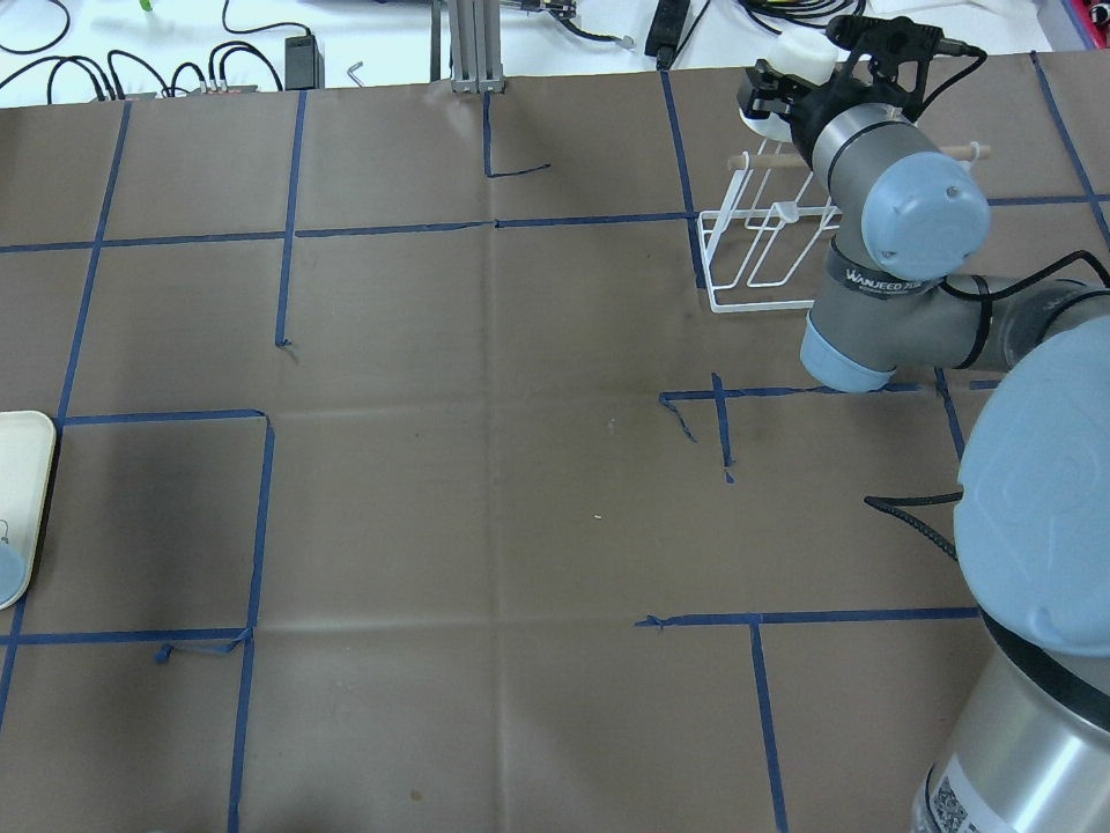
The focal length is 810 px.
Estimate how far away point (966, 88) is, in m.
1.03
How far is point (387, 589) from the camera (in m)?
0.81
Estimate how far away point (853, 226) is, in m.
0.59
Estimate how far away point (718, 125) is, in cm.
102.7
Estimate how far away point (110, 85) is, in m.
1.17
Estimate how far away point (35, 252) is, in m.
1.00
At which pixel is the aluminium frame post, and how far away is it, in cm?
(474, 26), 97.5 cm
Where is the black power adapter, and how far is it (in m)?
(304, 67), 1.193 m
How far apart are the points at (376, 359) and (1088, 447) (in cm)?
72.7
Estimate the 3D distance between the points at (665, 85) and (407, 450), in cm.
60.0
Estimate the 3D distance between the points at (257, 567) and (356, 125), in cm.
58.6
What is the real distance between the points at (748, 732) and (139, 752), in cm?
56.5
